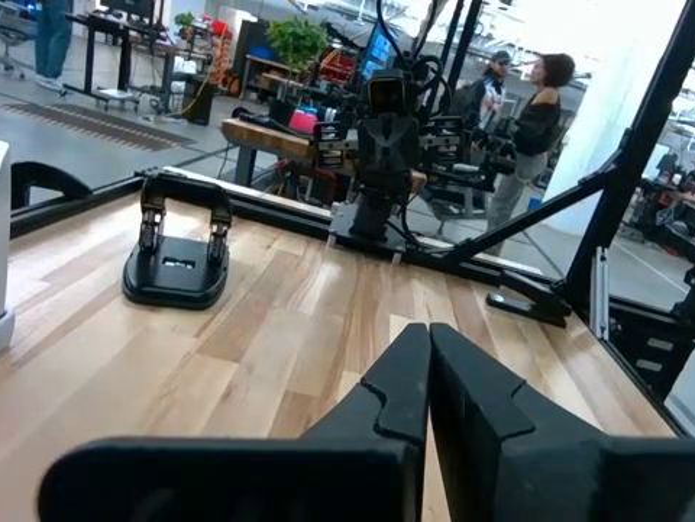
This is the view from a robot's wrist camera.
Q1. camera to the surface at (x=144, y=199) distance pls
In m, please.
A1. approximately 0.517 meters

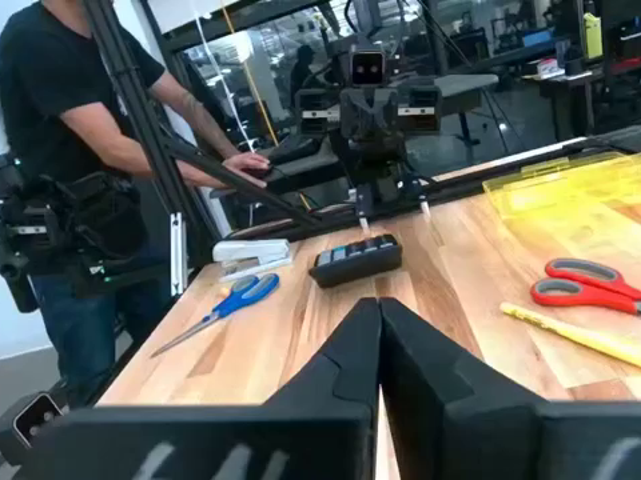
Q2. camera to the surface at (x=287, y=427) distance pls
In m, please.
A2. approximately 0.035 meters

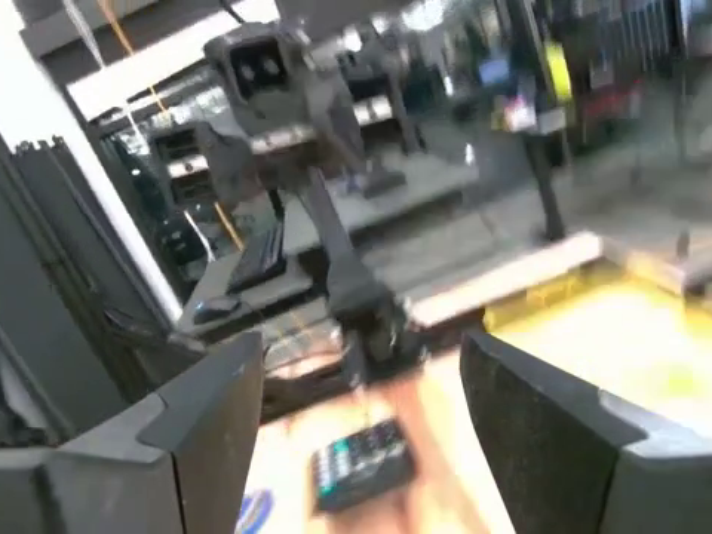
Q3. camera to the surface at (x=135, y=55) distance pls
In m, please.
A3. approximately 3.246 meters

